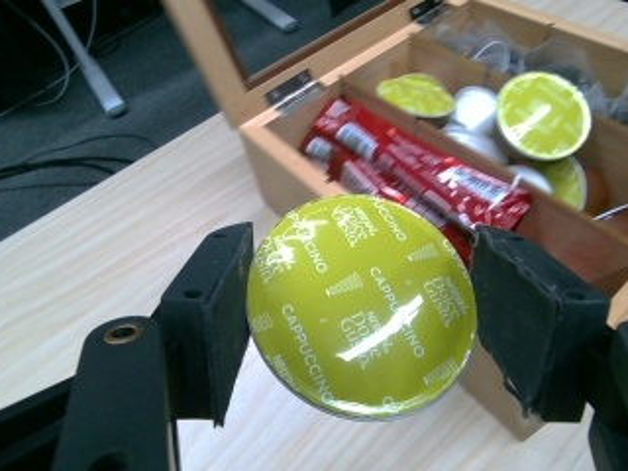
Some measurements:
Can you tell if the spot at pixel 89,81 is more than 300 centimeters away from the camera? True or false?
false
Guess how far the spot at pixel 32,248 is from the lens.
The camera is 34 centimeters from the spot at pixel 32,248.
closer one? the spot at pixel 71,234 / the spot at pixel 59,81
The closer one is the spot at pixel 71,234.
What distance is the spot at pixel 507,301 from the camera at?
Somewhere near 8 centimeters.
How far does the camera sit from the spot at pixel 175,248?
Around 32 centimeters.
